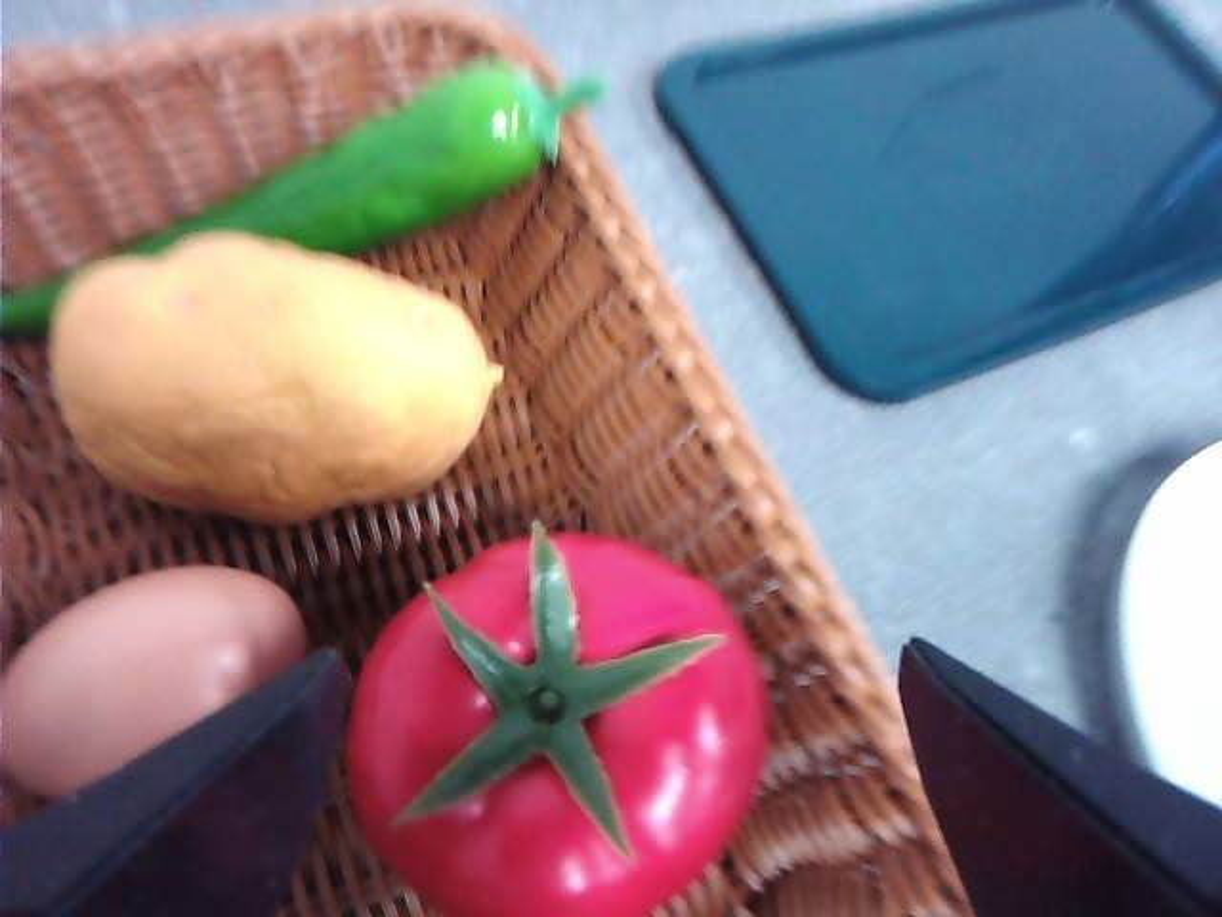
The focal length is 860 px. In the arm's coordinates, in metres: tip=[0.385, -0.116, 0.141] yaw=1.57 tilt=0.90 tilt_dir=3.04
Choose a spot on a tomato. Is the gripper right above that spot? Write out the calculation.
Tomato: at (558, 726)
Going straight down, the gripper lands at: (608, 725)
Gap right in the picture ~ -0.009 m
Gap up in the picture ~ -0.001 m
Picture right, in the arm's axes = (cos(yaw), sin(yaw)) = (cos(1.57), sin(1.57)) = (0.001, 1.000)
Picture up, in the arm's axes = (-sin(yaw), cos(yaw)) = (-1.000, 0.001)
Move = gap right * picture right + gap up * picture up = -0.009 * (0.001, 1.000) + (-0.001) * (-1.000, 0.001) = (0.001, -0.009) m
Goal = tip + move = (0.385, -0.116) + (0.001, -0.009) = (0.386, -0.125) m
Distance to move = sqrt(0.001**2 + (-0.009)**2) = 0.009 m
Lined up (within 0.02 m)? 0.009 < 0.02, so yes
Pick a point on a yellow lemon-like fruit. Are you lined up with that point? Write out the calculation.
Yellow lemon-like fruit: at (270, 373)
Going straight down, the gripper lands at: (608, 725)
Gap right in the picture ~ -0.071 m
Gap up in the picture ~ 0.071 m
Picture right, in the arm's axes = (cos(yaw), sin(yaw)) = (cos(1.57), sin(1.57)) = (0.001, 1.000)
Picture up, in the arm's axes = (-sin(yaw), cos(yaw)) = (-1.000, 0.001)
Move = gap right * picture right + gap up * picture up = -0.071 * (0.001, 1.000) + 0.071 * (-1.000, 0.001) = (-0.071, -0.071) m
Goal = tip + move = (0.385, -0.116) + (-0.071, -0.071) = (0.314, -0.187) m
Distance to move = sqrt((-0.071)**2 + (-0.071)**2) = 0.100 m
Lined up (within 0.02 m)? 0.100 >= 0.02, so no
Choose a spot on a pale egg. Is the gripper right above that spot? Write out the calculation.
Pale egg: at (144, 665)
Going straight down, the gripper lands at: (608, 725)
Gap right in the picture ~ -0.089 m
Gap up in the picture ~ 0.015 m
Picture right, in the arm's axes = (cos(yaw), sin(yaw)) = (cos(1.57), sin(1.57)) = (0.001, 1.000)
Picture up, in the arm's axes = (-sin(yaw), cos(yaw)) = (-1.000, 0.001)
Move = gap right * picture right + gap up * picture up = -0.089 * (0.001, 1.000) + 0.015 * (-1.000, 0.001) = (-0.015, -0.089) m
Goal = tip + move = (0.385, -0.116) + (-0.015, -0.089) = (0.370, -0.205) m
Distance to move = sqrt((-0.015)**2 + (-0.089)**2) = 0.090 m
Lined up (within 0.02 m)? 0.090 >= 0.02, so no
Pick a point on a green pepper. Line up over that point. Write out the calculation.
Green pepper: at (373, 176)
Going straight down, the gripper lands at: (608, 725)
Gap right in the picture ~ -0.060 m
Gap up in the picture ~ 0.138 m
Picture right, in the arm's axes = (cos(yaw), sin(yaw)) = (cos(1.57), sin(1.57)) = (0.001, 1.000)
Picture up, in the arm's axes = (-sin(yaw), cos(yaw)) = (-1.000, 0.001)
Move = gap right * picture right + gap up * picture up = -0.060 * (0.001, 1.000) + 0.138 * (-1.000, 0.001) = (-0.138, -0.060) m
Goal = tip + move = (0.385, -0.116) + (-0.138, -0.060) = (0.247, -0.176) m
Distance to move = sqrt((-0.138)**2 + (-0.060)**2) = 0.150 m
Lined up before moving (within 0.02 m)? 0.150 >= 0.02, so no
